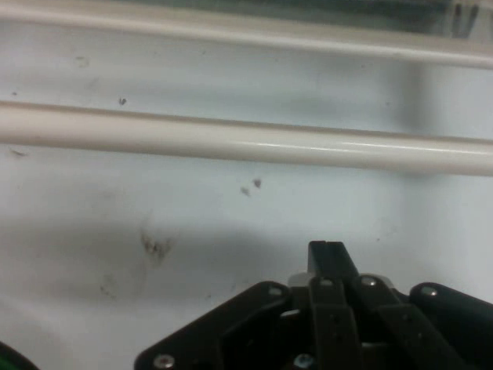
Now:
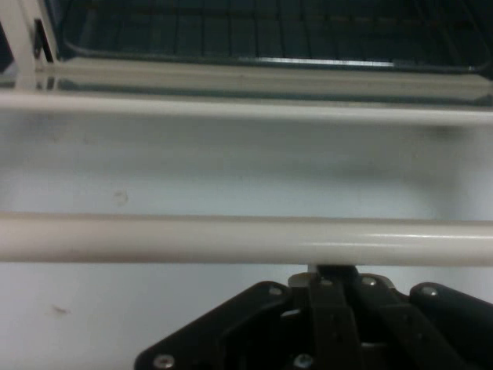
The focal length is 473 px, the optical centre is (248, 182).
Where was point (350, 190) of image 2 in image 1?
[308, 73]
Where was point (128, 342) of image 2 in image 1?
[82, 186]
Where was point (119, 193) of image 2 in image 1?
[78, 57]
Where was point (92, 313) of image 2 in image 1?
[47, 160]
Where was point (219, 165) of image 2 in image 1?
[180, 41]
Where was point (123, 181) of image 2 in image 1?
[82, 46]
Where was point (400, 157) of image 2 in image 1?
hidden
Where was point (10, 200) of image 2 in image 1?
out of view
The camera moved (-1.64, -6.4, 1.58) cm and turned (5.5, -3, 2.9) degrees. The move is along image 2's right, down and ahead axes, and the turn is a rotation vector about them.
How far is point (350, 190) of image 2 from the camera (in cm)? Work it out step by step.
Same point in image 1: (308, 73)
Lens distortion: small
With the camera's turn undone = (308, 73) rotated by (-5.5, 3, -2.9) degrees = (328, 116)
Shift in y = 116 − 190 = -74 px
Pixels from centre = 116 − 182 = -66 px
Depth = (focal length × move down − pixels from centre × move ahead) / shift = (473 × (-6.4) − (-66) × 1.58) / (-74) = (-3027.2 − (-104.28)) / (-74) = -2922.92 / (-74) = 39.5 cm
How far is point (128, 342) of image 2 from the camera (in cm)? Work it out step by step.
Same point in image 1: (82, 186)
Lens distortion: small
With the camera's turn undone = (82, 186) rotated by (-5.5, 3, -2.9) degrees = (110, 239)
Shift in y = 239 − 342 = -103 px
Pixels from centre = 239 − 182 = 57 px
Depth = (focal length × move down − pixels from centre × move ahead) / shift = (473 × (-6.4) − 57 × 1.58) / (-103) = (-3027.2 − 90.06) / (-103) = -3117.26 / (-103) = 30.3 cm
